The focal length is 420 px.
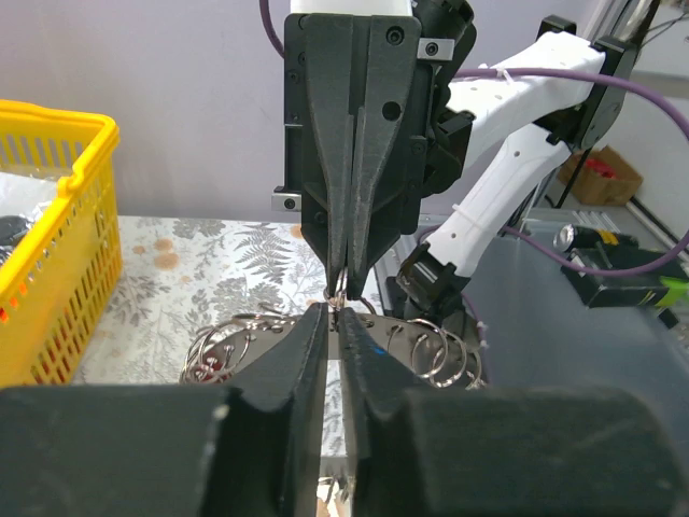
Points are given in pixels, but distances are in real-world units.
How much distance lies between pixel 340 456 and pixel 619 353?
19.37 inches

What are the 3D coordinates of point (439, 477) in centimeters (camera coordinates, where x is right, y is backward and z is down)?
(0.8, -3.3, 1.7)

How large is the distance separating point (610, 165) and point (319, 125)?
2945 mm

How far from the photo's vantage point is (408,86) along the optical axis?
17.7 centimetres

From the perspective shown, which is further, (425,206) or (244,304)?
(425,206)

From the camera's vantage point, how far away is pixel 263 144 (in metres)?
0.73

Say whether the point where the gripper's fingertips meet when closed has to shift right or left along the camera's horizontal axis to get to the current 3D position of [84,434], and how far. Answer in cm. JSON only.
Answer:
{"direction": "left", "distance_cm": 1.7}

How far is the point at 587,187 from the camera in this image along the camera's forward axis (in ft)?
7.94

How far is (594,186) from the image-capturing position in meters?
2.38

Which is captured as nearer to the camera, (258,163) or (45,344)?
(45,344)

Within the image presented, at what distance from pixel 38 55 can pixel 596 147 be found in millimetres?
2962

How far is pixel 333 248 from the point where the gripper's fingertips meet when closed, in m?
0.02

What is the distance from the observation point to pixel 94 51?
23.66 inches

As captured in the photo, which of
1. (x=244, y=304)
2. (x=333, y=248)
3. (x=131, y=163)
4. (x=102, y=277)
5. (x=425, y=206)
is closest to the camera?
(x=333, y=248)

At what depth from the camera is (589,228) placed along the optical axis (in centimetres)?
80.7

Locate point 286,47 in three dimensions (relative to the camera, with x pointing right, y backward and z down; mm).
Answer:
(-23, -194, -99)

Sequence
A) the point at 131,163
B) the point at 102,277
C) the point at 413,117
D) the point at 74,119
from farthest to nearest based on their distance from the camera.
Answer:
the point at 131,163 > the point at 102,277 > the point at 74,119 > the point at 413,117

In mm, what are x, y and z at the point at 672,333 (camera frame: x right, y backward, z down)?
(581, -721, 122)

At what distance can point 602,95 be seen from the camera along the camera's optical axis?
408mm

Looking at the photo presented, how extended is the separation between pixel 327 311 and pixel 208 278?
0.56 meters

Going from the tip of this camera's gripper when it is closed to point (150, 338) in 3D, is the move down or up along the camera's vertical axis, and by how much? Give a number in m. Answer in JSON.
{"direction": "down", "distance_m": 0.087}

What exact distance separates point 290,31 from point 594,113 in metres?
0.37

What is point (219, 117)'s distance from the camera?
2.254ft

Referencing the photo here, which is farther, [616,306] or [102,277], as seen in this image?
[616,306]

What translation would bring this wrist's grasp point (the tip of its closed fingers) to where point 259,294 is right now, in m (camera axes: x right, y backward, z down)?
(-0.117, -0.511, 0.032)

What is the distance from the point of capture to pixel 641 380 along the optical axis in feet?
2.10

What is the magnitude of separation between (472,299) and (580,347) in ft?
0.60
